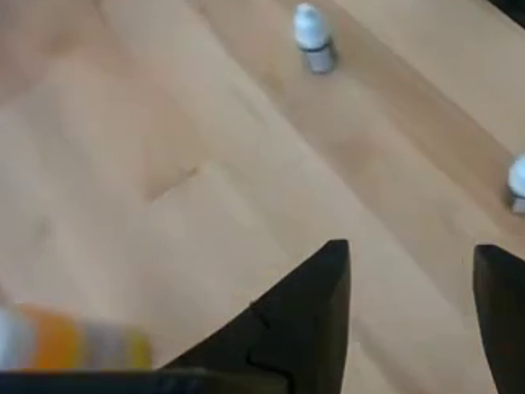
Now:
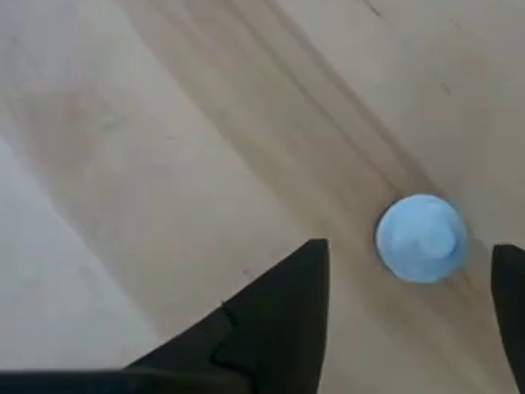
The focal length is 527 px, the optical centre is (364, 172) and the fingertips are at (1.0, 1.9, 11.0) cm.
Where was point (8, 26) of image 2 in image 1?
[323, 115]
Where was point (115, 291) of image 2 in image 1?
[381, 226]
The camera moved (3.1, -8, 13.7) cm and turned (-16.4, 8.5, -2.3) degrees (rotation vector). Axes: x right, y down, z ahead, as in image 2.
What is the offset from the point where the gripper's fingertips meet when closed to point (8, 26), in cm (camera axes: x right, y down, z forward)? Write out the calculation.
In image 1: (323, 115)
Lens distortion: small
Corrected for the turn = (323, 115) rotated by (16.4, -8.5, 2.3) degrees = (242, -54)
Parallax in x = 242 - 8 = 234 px
Pixels from centre = 242 - 364 = -122 px
Depth = (focal length · move right - pixels from centre · move ahead) / parallax = (527 · 3.1 - (-122) · 13.7) / 234 = (1633.7 - (-1671.4)) / 234 = 3305.1 / 234 = 14.1 cm
Right of the camera = (x - centre x) · depth / focal length = (8 - 364) · 14.1 / 527 = -9.5 cm
Down from the camera = (y - centre y) · depth / focal length = (26 - 172) · 14.1 / 527 = -3.9 cm
Offset = (right, down, depth) - fingertips = (-9.5, -3.9, 14.1) - (1.0, 1.9, 11.0) = (-10.5, -5.8, 3.1) cm
If I closed now, would that point be between the fingertips? no
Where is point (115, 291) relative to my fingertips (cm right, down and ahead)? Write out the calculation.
In image 1: (381, 226)
Lens distortion: small
Corrected for the turn = (381, 226) rotated by (16.4, -8.5, 2.3) degrees = (303, 73)
Parallax in y = 73 - 291 = -218 px
Pixels from centre = 73 - 172 = -99 px
Depth = (focal length · move down - pixels from centre · move ahead) / parallax = (527 · (-8) - (-99) · 13.7) / (-218) = (-4216 - (-1356.3)) / (-218) = -2859.7 / (-218) = 13.1 cm
Right of the camera = (x - centre x) · depth / focal length = (115 - 364) · 13.1 / 527 = -6.2 cm
Down from the camera = (y - centre y) · depth / focal length = (291 - 172) · 13.1 / 527 = 3.0 cm
Offset = (right, down, depth) - fingertips = (-6.2, 3.0, 13.1) - (1.0, 1.9, 11.0) = (-7.2, 1.1, 2.1) cm
If I closed now, would that point be between the fingertips? no
